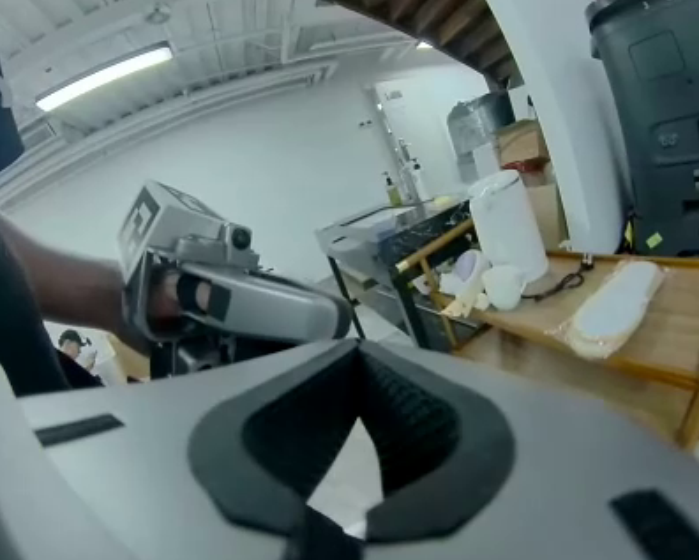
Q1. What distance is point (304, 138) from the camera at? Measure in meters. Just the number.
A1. 2.99

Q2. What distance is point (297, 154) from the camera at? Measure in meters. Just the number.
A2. 3.00

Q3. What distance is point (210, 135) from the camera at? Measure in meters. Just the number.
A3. 2.71

